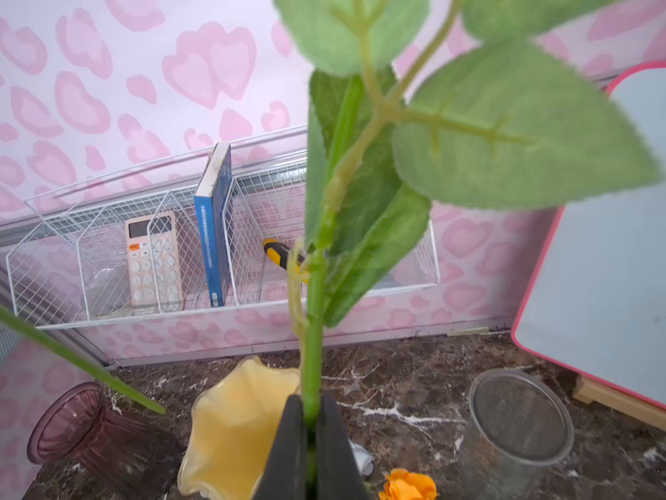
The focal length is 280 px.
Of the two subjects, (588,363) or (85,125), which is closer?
(85,125)

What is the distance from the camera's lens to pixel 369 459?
0.425 meters

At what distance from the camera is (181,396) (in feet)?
1.905

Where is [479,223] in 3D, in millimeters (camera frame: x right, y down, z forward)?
(228, -38, 470)

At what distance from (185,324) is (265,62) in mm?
546

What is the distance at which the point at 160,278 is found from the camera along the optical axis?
0.387m

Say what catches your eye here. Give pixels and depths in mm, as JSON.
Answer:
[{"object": "yellow vase", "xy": [229, 428], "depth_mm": 327}]

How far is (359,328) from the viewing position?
61.9 cm

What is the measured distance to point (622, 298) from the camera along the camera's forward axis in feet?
1.239

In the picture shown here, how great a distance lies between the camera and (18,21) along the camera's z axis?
29.9cm

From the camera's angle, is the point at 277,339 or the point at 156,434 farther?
the point at 277,339

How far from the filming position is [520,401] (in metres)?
0.304

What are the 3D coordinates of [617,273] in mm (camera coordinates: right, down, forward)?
(338, 26, 372)

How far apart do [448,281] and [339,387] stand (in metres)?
0.276

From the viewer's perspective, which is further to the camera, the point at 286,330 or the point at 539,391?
the point at 286,330

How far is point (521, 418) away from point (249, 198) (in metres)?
0.408

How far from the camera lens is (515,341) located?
0.471 m

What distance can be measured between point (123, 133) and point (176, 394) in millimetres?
504
